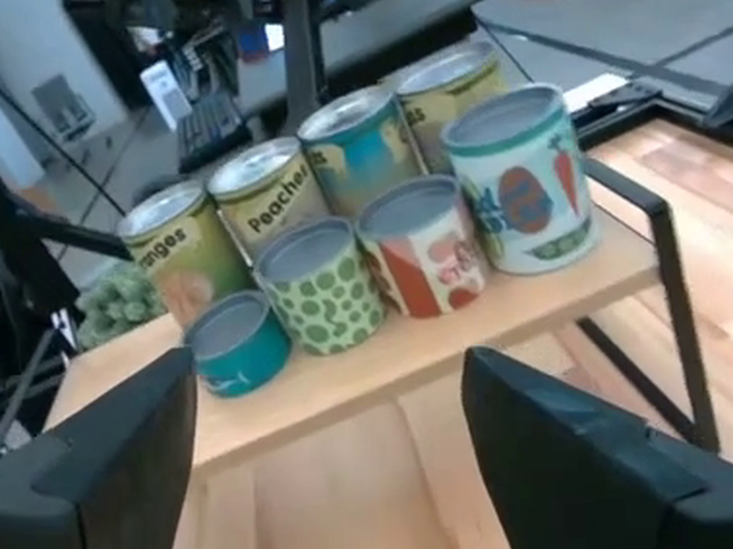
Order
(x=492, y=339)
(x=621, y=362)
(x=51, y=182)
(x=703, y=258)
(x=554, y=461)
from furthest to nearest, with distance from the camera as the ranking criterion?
(x=51, y=182) > (x=703, y=258) > (x=621, y=362) > (x=492, y=339) > (x=554, y=461)

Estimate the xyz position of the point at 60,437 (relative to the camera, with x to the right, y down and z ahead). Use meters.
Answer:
(-0.035, 0.019, 0.068)

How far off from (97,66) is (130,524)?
15.664 ft

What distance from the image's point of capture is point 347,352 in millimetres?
370

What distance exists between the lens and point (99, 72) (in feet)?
13.780

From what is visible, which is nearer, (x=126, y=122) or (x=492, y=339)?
(x=492, y=339)

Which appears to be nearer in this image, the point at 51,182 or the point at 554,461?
the point at 554,461

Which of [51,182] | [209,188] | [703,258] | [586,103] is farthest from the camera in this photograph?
[51,182]

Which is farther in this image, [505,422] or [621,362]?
[621,362]

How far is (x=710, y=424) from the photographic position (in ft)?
1.289

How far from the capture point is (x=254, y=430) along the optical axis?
34.4 centimetres

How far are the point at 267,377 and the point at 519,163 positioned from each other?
0.186 metres

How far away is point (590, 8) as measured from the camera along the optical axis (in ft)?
13.959

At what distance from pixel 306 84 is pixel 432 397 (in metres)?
0.279

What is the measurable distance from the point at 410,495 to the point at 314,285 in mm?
194

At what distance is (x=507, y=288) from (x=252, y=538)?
27.7 centimetres

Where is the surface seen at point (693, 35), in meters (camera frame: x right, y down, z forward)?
(1.569, -1.163, 3.245)

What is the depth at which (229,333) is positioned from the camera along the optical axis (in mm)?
381

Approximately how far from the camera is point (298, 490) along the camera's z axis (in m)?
0.497

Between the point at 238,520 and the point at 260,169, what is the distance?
0.283 metres

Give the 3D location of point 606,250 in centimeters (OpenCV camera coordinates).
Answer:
(12.6, -1.3, 35.5)

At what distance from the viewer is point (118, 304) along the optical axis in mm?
644

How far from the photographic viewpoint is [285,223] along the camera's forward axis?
39.8cm
